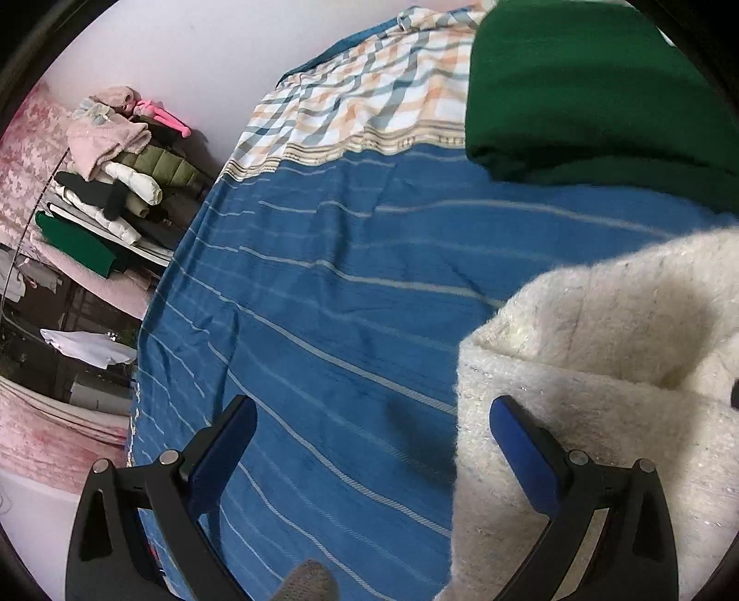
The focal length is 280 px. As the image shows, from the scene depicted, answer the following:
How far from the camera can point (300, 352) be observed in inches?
9.12

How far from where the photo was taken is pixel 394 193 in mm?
238

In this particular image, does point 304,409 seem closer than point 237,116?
Yes

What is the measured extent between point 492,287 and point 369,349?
9.3 centimetres

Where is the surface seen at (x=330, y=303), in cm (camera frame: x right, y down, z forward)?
(-3.4, -1.1, 23.2)

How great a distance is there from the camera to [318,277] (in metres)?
0.251

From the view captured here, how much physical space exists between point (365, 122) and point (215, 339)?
1.121 ft

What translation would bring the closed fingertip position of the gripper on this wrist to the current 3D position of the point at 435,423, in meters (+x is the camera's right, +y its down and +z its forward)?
(0.037, 0.027, 0.021)

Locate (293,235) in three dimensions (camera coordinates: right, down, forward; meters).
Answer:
(-0.087, -0.090, 0.299)

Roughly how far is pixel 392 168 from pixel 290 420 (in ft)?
0.818

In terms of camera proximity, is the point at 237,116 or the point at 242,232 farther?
the point at 237,116

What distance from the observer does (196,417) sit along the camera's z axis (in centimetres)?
28.8

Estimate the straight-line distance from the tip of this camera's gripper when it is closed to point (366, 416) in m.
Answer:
0.056

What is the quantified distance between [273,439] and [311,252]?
0.178 m

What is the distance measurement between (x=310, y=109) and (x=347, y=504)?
607mm

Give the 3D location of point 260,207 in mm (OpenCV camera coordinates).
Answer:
(-167, -163, 376)

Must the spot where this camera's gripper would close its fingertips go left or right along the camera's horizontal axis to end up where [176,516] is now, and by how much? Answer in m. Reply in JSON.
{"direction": "left", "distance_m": 0.044}

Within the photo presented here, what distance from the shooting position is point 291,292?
0.871ft

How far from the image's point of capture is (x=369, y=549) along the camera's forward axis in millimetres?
136

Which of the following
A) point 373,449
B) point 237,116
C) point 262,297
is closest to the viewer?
point 373,449

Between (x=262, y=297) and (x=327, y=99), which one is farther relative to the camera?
(x=327, y=99)

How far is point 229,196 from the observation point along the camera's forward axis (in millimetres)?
470

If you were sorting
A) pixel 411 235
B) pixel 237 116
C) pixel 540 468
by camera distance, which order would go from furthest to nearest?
pixel 237 116, pixel 411 235, pixel 540 468

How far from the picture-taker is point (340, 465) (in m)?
0.173

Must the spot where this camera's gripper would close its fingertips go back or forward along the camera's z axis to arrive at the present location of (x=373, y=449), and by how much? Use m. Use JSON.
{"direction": "forward", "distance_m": 0.035}

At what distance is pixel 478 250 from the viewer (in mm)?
177

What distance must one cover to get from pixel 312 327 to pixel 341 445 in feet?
0.334
